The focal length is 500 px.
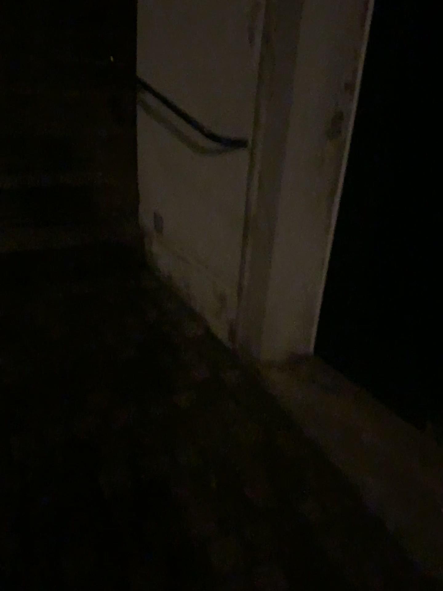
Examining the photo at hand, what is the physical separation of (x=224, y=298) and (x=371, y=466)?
2.60 feet

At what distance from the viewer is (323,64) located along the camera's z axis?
4.41 ft

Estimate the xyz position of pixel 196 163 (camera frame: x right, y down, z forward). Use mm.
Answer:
(-94, -479, 1898)

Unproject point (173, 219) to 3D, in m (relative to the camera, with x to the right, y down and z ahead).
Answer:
(-0.21, -0.30, 2.14)

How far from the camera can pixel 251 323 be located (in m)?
1.72

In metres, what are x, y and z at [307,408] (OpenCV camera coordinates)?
(0.27, 0.38, 1.58)

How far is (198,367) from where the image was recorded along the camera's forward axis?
1.84 metres

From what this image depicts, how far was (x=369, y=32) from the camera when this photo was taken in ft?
4.48

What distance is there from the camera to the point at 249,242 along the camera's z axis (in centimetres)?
167

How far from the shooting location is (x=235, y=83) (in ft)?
5.23

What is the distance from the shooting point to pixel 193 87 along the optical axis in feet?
5.99

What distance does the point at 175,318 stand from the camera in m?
2.09

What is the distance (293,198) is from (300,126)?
0.20 meters

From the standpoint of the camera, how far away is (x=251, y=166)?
158cm
